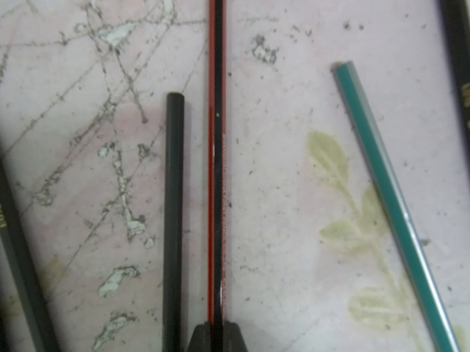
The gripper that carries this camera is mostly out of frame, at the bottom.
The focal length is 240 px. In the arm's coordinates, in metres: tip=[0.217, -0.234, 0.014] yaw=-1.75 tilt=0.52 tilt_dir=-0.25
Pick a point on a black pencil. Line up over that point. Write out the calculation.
Black pencil: at (460, 41)
Where the gripper would land: (215, 333)
Offset right in the image ≈ 0.105 m
Offset up in the image ≈ 0.116 m
Image right, in the arm's axes = (cos(yaw), sin(yaw)) = (cos(-1.75), sin(-1.75)) = (-0.178, -0.984)
Image up, in the arm's axes = (-sin(yaw), cos(yaw)) = (0.984, -0.178)
Move = offset right * image right + offset up * image up = 0.105 * (-0.178, -0.984) + 0.116 * (0.984, -0.178) = (0.095, -0.124) m
Goal = tip + move = (0.217, -0.234) + (0.095, -0.124) = (0.312, -0.358) m
Length of the move = sqrt(0.095^2 + (-0.124)^2) = 0.156 m
Lined up already (within 0.02 m)? 0.156 >= 0.02, so no
